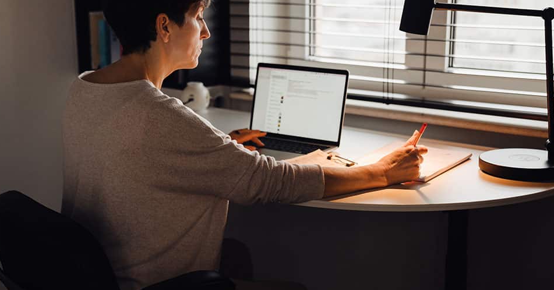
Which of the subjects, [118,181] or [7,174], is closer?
[118,181]

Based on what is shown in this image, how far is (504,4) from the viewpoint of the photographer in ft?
6.89

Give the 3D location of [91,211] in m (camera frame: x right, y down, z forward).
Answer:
(-0.40, 0.14, 1.42)

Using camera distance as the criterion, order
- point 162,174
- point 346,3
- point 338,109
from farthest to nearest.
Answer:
1. point 346,3
2. point 338,109
3. point 162,174

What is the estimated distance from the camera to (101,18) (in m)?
2.59

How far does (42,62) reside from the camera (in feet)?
8.23

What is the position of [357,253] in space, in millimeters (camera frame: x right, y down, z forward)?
(287, 386, 2355)

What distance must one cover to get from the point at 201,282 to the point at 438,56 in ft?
3.97

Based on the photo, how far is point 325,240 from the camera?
241 cm

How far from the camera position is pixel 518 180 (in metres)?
1.67

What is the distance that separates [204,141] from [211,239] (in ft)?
0.77

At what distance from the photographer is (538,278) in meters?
2.04

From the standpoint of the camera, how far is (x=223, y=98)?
2685 millimetres

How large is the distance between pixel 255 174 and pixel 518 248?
1040mm

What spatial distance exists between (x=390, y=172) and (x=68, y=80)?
151 centimetres

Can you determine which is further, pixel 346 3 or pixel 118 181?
pixel 346 3

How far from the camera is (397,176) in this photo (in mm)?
1660

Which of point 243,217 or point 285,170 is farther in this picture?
point 243,217

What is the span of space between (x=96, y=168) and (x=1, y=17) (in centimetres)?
127

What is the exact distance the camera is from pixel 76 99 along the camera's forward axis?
144 centimetres

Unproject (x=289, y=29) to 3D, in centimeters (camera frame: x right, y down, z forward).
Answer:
(5, -46, 261)

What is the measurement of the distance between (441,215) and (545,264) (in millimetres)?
340

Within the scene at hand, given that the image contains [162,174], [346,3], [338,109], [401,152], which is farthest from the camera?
[346,3]
